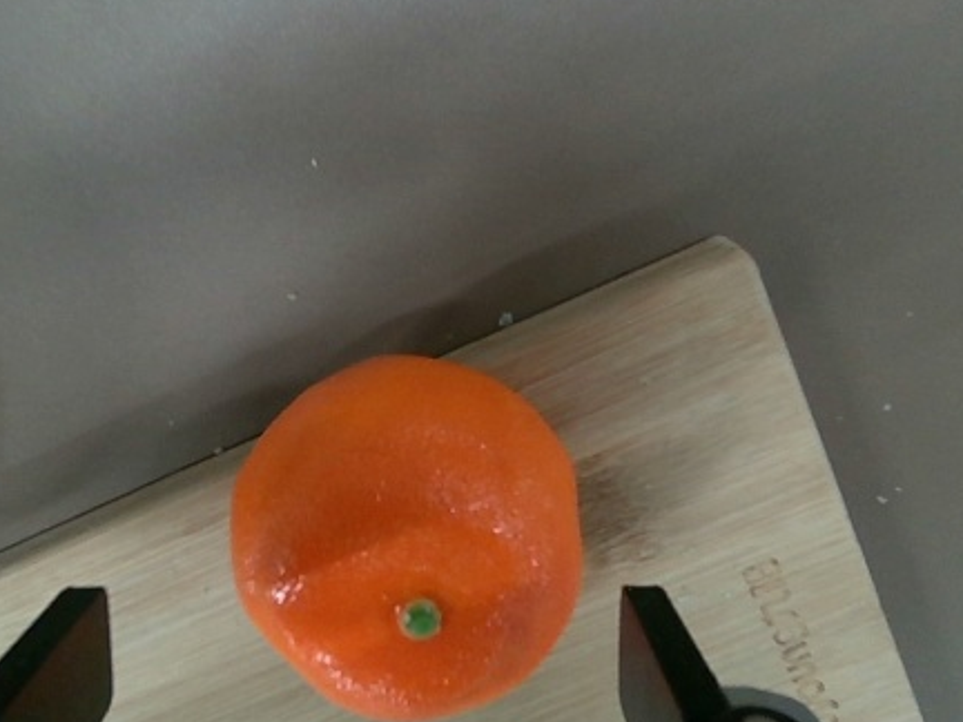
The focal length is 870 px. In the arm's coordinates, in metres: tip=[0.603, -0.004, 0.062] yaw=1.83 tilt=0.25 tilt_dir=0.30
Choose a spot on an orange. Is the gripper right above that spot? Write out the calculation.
Orange: at (406, 547)
Going straight down, the gripper lands at: (367, 605)
Offset right in the picture ≈ 0.007 m
Offset up in the picture ≈ 0.015 m
Picture right, in the arm's axes = (cos(yaw), sin(yaw)) = (cos(1.83), sin(1.83)) = (-0.256, 0.967)
Picture up, in the arm's axes = (-sin(yaw), cos(yaw)) = (-0.967, -0.256)
Move = offset right · picture right + offset up · picture up = 0.007 · (-0.256, 0.967) + 0.015 · (-0.967, -0.256) = (-0.016, 0.003) m
New position = tip + move = (0.603, -0.004) + (-0.016, 0.003) = (0.587, -0.001) m
Length of the move = √((-0.016)² + 0.003²) = 0.016 m
Lined up (within 0.02 m)? 0.016 < 0.02, so yes
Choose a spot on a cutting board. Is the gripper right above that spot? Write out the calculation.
Cutting board: at (665, 379)
Going straight down, the gripper lands at: (367, 605)
Offset right in the picture ≈ 0.070 m
Offset up in the picture ≈ 0.020 m
Picture right, in the arm's axes = (cos(yaw), sin(yaw)) = (cos(1.83), sin(1.83)) = (-0.256, 0.967)
Picture up, in the arm's axes = (-sin(yaw), cos(yaw)) = (-0.967, -0.256)
Move = offset right · picture right + offset up · picture up = 0.070 · (-0.256, 0.967) + 0.020 · (-0.967, -0.256) = (-0.037, 0.063) m
New position = tip + move = (0.603, -0.004) + (-0.037, 0.063) = (0.566, 0.059) m
Length of the move = √((-0.037)² + 0.063²) = 0.073 m
Lined up (within 0.02 m)? 0.073 ≥ 0.02, so no
